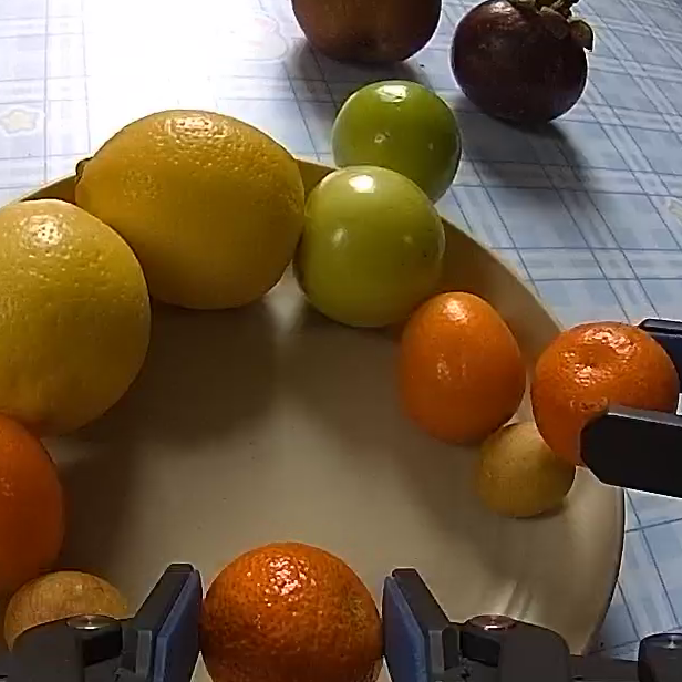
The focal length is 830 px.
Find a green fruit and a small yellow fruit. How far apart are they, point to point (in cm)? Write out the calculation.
Green fruit: pixel (372, 246), depth ≈ 22.3 cm
Small yellow fruit: pixel (522, 471), depth ≈ 21.0 cm
Gap in the image plane ≈ 7.1 cm
Depth gap = 22.3 - 21.0 = 1.3 cm
Total distance = sqrt(gap in the image plane^2 + depth gap^2) = sqrt(7.1^2 + 1.3^2) = 7.2 cm
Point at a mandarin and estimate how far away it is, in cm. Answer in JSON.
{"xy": [291, 637], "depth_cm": 13.9}
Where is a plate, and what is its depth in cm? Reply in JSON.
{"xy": [261, 460], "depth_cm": 22.2}
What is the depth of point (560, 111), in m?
0.333
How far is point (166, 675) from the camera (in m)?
0.108
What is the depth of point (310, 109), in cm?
32.6
